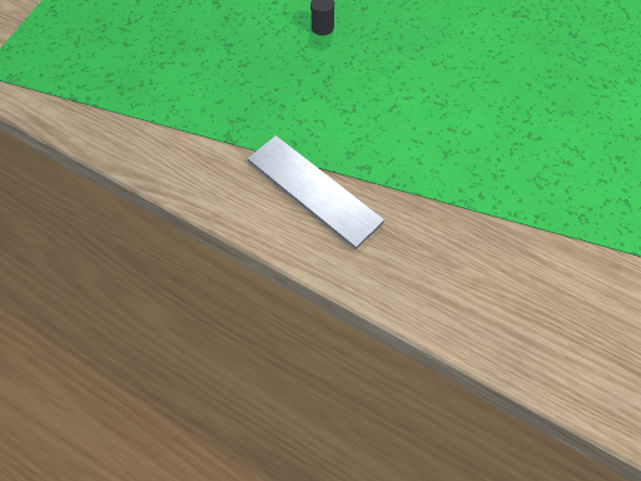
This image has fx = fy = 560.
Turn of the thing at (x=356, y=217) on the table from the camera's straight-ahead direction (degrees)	47
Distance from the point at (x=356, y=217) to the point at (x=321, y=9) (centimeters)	19.3
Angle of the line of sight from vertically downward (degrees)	29
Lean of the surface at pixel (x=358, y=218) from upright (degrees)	90
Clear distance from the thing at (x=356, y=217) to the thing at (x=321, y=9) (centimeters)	12.0
